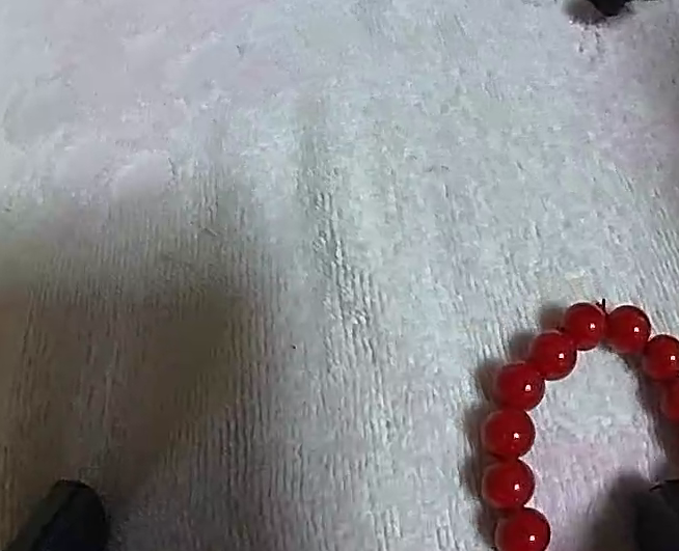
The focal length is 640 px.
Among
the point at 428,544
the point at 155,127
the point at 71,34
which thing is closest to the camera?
the point at 428,544

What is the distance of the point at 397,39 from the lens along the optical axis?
0.545 ft

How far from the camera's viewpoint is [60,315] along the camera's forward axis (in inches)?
5.08

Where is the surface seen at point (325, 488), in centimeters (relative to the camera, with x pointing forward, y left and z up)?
(10.8, 0.3, -3.7)

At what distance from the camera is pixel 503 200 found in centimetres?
13.8

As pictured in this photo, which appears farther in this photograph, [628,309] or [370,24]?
[370,24]

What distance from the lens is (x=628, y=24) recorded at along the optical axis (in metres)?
0.172

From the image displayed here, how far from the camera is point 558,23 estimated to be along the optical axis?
17.0 cm

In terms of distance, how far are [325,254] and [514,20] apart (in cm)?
9.6

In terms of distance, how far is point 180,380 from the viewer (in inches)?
4.72

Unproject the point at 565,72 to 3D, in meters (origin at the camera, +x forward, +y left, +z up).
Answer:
(0.160, -0.061, 0.056)

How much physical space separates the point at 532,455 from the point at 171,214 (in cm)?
9.2

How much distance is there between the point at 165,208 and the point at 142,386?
0.140 feet

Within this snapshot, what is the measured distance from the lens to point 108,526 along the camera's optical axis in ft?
0.345

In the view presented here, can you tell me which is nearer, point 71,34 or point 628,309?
point 628,309

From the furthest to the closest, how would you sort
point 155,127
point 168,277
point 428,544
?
point 155,127 → point 168,277 → point 428,544

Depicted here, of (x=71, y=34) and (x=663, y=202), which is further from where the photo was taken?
(x=71, y=34)

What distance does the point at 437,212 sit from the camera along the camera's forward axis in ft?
0.449

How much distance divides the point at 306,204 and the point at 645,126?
91 mm

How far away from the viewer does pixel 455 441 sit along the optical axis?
0.365 ft

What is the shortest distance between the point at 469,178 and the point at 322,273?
0.041 meters

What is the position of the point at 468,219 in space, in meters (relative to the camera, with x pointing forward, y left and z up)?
(0.136, -0.028, 0.012)

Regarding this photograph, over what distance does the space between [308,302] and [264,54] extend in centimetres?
7.7
